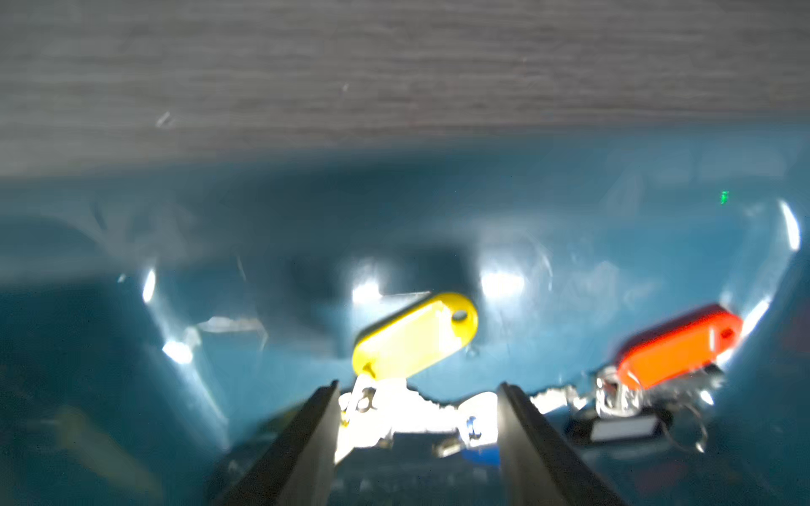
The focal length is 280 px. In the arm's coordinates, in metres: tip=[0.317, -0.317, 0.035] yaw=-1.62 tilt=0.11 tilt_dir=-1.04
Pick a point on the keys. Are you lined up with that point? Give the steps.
Keys: pixel (421, 411)
Going straight down, the gripper lands at: (408, 372)
Gap right in the picture ≈ 0.006 m
Gap up in the picture ≈ -0.022 m
Picture right, in the arm's axes = (cos(yaw), sin(yaw)) = (cos(-1.62), sin(-1.62)) = (-0.049, -0.999)
Picture up, in the arm's axes = (-sin(yaw), cos(yaw)) = (0.999, -0.049)
Move = gap right × picture right + gap up × picture up = 0.006 × (-0.049, -0.999) + (-0.022) × (0.999, -0.049) = (-0.022, -0.005) m
New position = tip + move = (0.317, -0.317) + (-0.022, -0.005) = (0.295, -0.322) m
Distance to move = √((-0.022)² + (-0.005)²) = 0.023 m
Lined up (within 0.02 m)? 0.023 ≥ 0.02, so no
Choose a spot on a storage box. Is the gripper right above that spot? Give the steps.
Storage box: pixel (220, 228)
Going straight down, the gripper lands at: (408, 372)
Gap right in the picture ≈ -0.056 m
Gap up in the picture ≈ 0.055 m
Picture right, in the arm's axes = (cos(yaw), sin(yaw)) = (cos(-1.62), sin(-1.62)) = (-0.049, -0.999)
Picture up, in the arm's axes = (-sin(yaw), cos(yaw)) = (0.999, -0.049)
Move = gap right × picture right + gap up × picture up = -0.056 × (-0.049, -0.999) + 0.055 × (0.999, -0.049) = (0.058, 0.053) m
New position = tip + move = (0.317, -0.317) + (0.058, 0.053) = (0.375, -0.264) m
Distance to move = √(0.058² + 0.053²) = 0.079 m
Lined up (within 0.02 m)? 0.079 ≥ 0.02, so no
